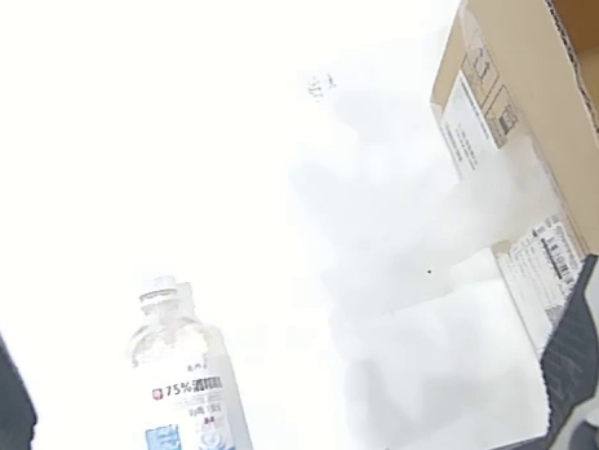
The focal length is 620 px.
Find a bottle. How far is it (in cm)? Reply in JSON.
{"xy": [178, 360], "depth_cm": 44.1}
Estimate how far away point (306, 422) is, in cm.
44.1
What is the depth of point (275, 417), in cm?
44.3
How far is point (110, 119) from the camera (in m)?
0.488
